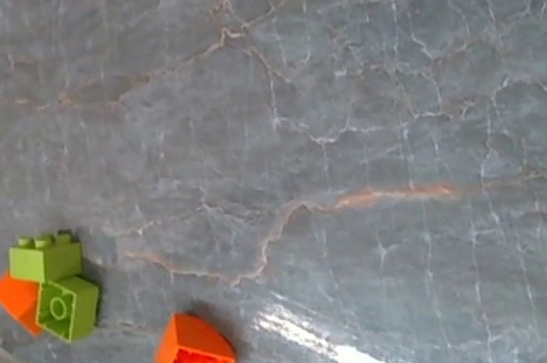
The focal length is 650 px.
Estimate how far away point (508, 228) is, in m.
0.253
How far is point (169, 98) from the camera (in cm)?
35.3
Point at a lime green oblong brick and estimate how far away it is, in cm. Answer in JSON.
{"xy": [68, 301], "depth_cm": 38.5}
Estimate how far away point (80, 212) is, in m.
0.401
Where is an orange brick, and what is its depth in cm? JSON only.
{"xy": [14, 292], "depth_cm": 40.6}
